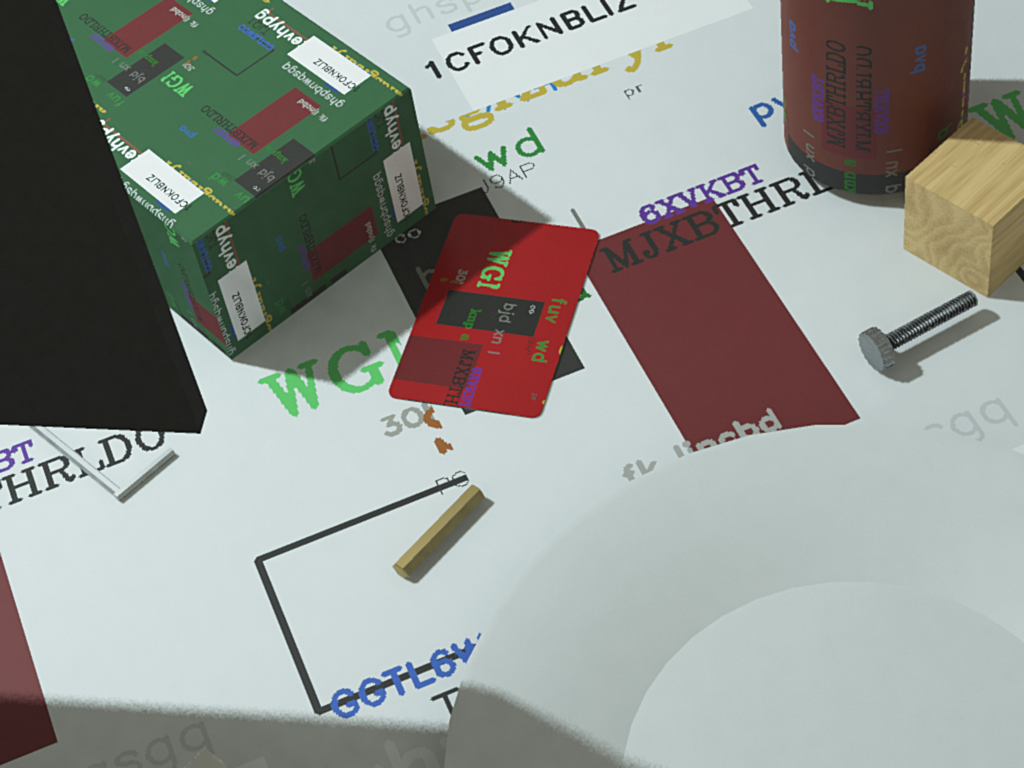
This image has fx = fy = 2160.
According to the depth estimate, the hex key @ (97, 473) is 72 cm from the camera.
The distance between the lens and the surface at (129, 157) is 73 cm.
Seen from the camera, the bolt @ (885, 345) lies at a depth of 70 cm.
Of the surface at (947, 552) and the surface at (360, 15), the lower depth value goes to the surface at (947, 552).
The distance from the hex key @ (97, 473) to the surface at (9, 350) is 16 cm.
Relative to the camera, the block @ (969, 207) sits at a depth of 71 cm.
